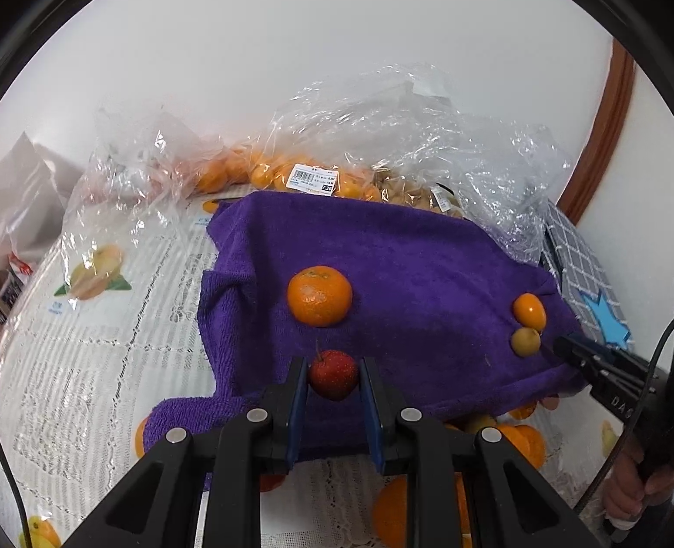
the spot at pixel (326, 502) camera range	3.8 inches
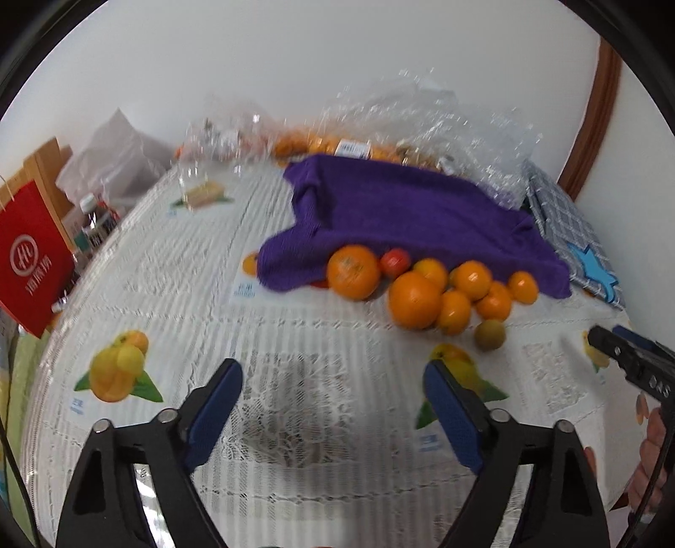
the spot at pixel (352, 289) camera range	7.4 inches
